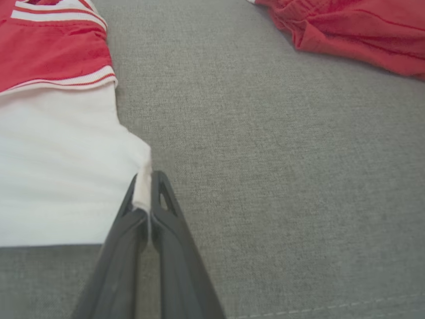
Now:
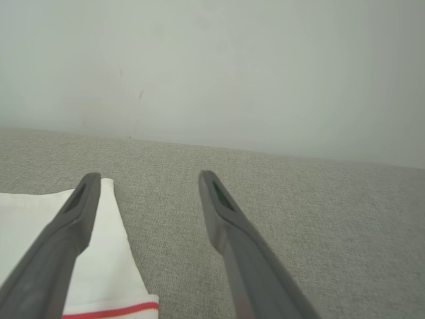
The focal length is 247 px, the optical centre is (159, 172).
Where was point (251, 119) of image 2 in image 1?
out of view
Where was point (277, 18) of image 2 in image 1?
out of view
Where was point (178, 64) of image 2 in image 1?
out of view
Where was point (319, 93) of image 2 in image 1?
out of view
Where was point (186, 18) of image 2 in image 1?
out of view
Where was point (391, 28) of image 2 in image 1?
out of view
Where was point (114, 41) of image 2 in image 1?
out of view
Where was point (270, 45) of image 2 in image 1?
out of view
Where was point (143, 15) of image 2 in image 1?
out of view
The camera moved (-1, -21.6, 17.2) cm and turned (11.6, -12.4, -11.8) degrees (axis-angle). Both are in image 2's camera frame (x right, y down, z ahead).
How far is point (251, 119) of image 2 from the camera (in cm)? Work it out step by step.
In image 1: out of view, so can't triangulate
Estimated depth ≈ 41.2 cm
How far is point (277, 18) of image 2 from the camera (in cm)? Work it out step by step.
In image 1: out of view, so can't triangulate
Estimated depth ≈ 32.6 cm
